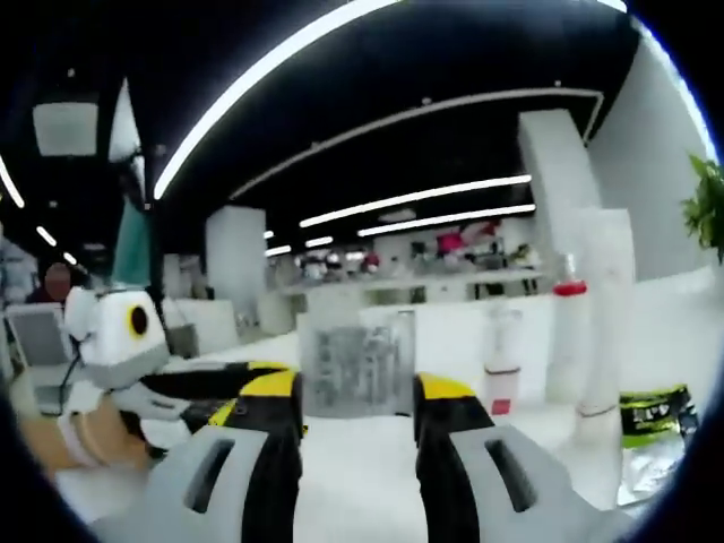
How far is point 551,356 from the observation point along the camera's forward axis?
190 millimetres

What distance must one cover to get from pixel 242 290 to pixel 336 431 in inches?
185.10

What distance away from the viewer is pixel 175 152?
2.061 meters

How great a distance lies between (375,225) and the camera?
496.3 centimetres

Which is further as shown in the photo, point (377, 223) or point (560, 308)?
point (377, 223)

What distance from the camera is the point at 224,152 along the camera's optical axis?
294.6 cm

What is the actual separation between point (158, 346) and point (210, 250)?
5020mm

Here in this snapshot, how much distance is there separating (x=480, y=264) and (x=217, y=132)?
4.849 m

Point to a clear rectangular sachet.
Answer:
[356, 368]

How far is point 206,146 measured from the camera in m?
2.723

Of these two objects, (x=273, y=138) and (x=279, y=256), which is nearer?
(x=273, y=138)

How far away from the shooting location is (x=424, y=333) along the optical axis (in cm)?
58.0

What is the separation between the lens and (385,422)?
0.226 m

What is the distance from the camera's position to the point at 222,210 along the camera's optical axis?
435.3 centimetres

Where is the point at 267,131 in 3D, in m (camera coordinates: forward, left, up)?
(2.689, 1.250, 1.891)

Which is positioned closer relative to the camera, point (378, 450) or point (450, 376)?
point (378, 450)

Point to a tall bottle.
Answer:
[597, 328]

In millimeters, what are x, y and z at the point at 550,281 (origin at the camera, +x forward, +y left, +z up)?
(2096, -2155, -110)

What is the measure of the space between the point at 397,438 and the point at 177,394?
21.0cm
